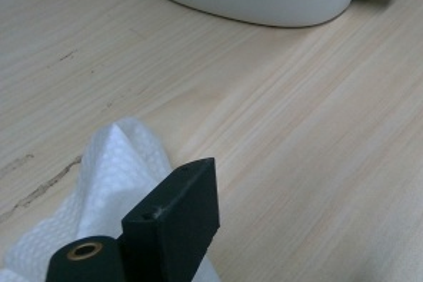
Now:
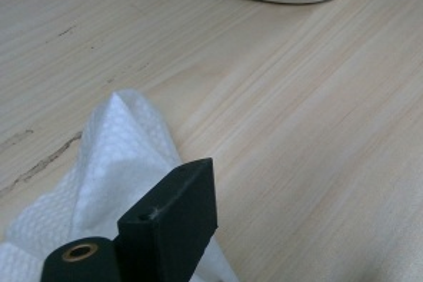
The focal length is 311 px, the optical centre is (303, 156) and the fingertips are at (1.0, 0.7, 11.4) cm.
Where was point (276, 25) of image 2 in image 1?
[272, 48]
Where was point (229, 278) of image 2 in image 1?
out of view
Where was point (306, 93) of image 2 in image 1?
[302, 116]
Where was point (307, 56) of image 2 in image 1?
[303, 79]
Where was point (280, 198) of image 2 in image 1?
[277, 221]
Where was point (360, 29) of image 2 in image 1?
[354, 52]
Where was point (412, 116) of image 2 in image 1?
[405, 138]
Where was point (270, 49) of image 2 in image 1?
[267, 72]
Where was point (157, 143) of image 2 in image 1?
[156, 170]
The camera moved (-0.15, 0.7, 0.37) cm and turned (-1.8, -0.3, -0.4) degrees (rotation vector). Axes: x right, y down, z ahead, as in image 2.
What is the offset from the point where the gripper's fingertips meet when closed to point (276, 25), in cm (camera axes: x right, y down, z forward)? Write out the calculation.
Same point in image 1: (272, 48)
Lens distortion: small
Without the rotation = (272, 48) rotated by (1.8, 0.3, 0.4) degrees = (274, 37)
Shift in y = 37 - 25 = 12 px
Pixels from centre = 37 - 156 = -119 px
Depth = (focal length * move down - pixels from centre * move ahead) / shift = (311 * 0.7 - (-119) * 0.37) / 12 = (217.7 - (-44.03)) / 12 = 261.73 / 12 = 21.8 cm
Right of the camera = (x - centre x) * depth / focal length = (276 - 303) * 21.8 / 311 = -1.9 cm
Down from the camera = (y - centre y) * depth / focal length = (25 - 156) * 21.8 / 311 = -9.2 cm
From the fingertips = (right, down, depth) - fingertips = (-1.9, -9.2, 21.8) - (1.0, 0.7, 11.4) = (-2.9, -9.9, 10.4) cm
Is that point where the fingertips would close? no
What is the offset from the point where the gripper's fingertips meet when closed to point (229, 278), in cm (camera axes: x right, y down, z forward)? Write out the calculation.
Same point in image 1: out of view, so can't triangulate
Depth ≈ 12.5 cm
Right of the camera = (x - centre x) * depth / focal length = (229 - 303) * 12.5 / 311 = -3.0 cm
Down from the camera = (y - centre y) * depth / focal length = (278 - 156) * 12.5 / 311 = 4.9 cm
From the fingertips = (right, down, depth) - fingertips = (-3.0, 4.9, 12.5) - (1.0, 0.7, 11.4) = (-4.0, 4.2, 1.1) cm
Is that point where the fingertips would close? no
